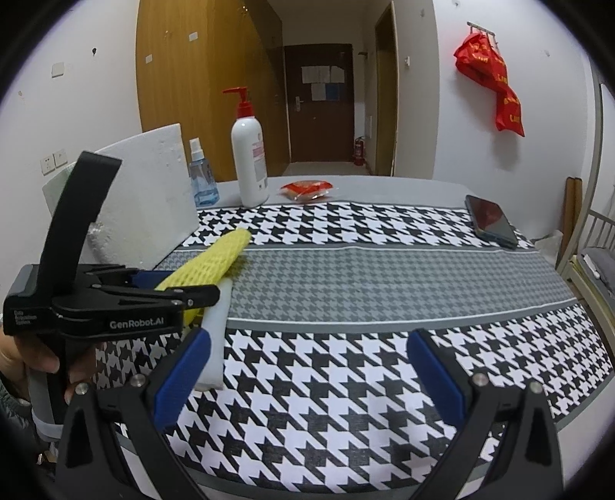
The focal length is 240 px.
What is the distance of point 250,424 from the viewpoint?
0.117 meters

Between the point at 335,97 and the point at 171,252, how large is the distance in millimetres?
3728

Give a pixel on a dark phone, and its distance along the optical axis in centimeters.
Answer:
(492,220), 29.0 centimeters

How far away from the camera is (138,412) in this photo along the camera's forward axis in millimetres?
47

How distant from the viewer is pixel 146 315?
0.363ft

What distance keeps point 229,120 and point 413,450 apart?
1.768 metres

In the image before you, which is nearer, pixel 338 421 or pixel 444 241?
pixel 338 421

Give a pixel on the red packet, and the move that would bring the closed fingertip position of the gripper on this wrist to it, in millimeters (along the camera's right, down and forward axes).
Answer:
(308, 189), offset (-1, -151, 230)

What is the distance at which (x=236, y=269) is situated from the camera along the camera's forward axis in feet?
0.797

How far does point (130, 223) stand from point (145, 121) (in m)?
1.577

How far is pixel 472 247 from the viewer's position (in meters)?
0.253

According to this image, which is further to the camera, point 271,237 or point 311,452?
point 271,237

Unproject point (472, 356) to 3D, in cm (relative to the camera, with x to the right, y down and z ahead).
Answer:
(12.7, 7.3, 13.8)

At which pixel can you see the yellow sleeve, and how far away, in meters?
[215,258], 0.209 meters

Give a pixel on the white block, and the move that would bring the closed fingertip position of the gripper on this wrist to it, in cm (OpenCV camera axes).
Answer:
(153, 192), offset (-18.6, -11.9, 10.1)

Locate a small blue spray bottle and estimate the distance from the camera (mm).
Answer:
(201, 181), 381 mm

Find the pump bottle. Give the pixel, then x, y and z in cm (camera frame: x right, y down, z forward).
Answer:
[250, 157], at (-8.7, -15.7, 32.3)

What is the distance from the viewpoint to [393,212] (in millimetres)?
333

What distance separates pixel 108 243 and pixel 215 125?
1342 mm

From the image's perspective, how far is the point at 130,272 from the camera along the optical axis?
169mm

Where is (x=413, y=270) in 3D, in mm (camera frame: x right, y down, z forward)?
(108, 9, 225)

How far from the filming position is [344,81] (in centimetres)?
278.2

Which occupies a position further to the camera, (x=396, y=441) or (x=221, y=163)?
(x=221, y=163)
